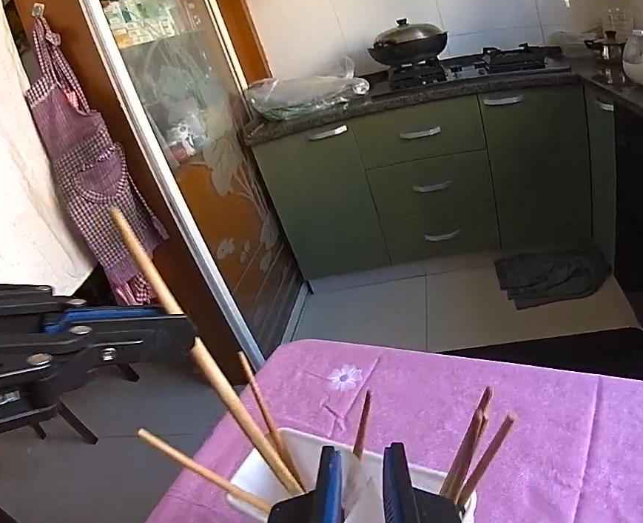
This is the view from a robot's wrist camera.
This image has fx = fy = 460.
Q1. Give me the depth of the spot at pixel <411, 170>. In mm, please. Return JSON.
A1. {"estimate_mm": 1695}

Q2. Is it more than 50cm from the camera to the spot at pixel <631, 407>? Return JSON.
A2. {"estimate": false}

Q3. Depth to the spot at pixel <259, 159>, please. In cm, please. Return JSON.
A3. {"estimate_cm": 177.6}

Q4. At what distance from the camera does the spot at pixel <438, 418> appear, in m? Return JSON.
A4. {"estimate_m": 0.435}

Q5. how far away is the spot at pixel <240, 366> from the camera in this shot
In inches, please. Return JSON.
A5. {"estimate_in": 63.2}

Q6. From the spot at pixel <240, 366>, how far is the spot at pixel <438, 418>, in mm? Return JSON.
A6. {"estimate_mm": 1261}

